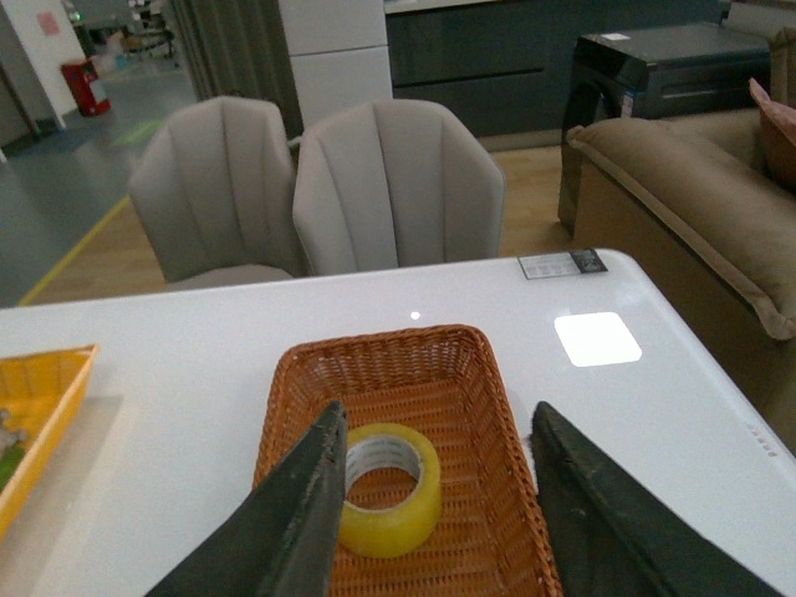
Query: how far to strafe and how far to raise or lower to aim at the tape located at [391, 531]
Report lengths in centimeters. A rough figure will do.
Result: 1 to the left / 29 down
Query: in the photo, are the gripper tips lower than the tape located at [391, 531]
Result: no
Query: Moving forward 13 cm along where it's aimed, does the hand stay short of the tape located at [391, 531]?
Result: yes
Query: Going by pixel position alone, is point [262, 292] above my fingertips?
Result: yes
